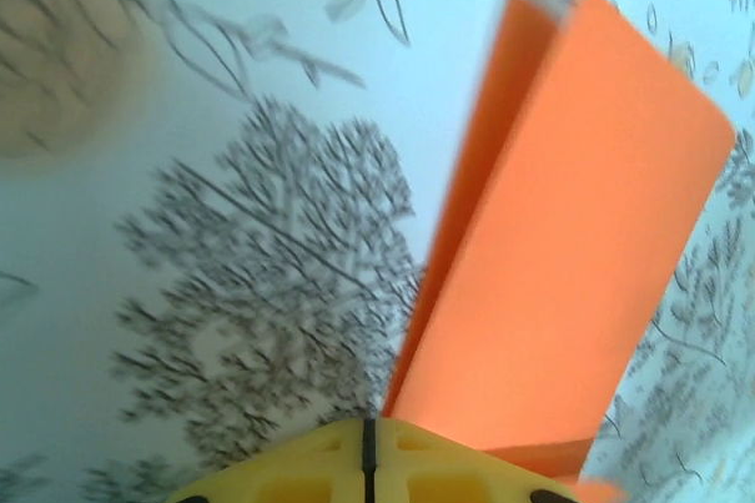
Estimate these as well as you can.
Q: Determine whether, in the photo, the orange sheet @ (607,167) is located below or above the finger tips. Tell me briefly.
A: The orange sheet @ (607,167) appears above the finger tips in the photo.
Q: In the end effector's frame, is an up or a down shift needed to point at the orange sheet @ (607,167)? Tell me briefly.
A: Shift up.
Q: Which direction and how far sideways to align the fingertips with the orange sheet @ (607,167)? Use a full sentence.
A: I need to move sideways to line up with the orange sheet @ (607,167), and the move is 5.8 centimetres right.
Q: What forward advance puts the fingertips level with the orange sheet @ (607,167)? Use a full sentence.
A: Depth-wise, along the approach, the orange sheet @ (607,167) lies in front of the fingers by 4.5 centimetres.
